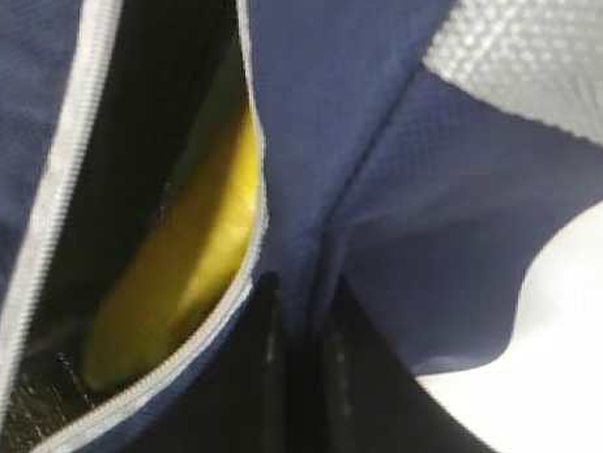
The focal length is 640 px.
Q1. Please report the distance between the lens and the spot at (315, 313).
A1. That's 0.102 m.

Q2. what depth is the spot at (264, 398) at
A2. Somewhere near 0.079 m.

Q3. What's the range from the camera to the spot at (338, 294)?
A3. The camera is 0.107 m from the spot at (338, 294).

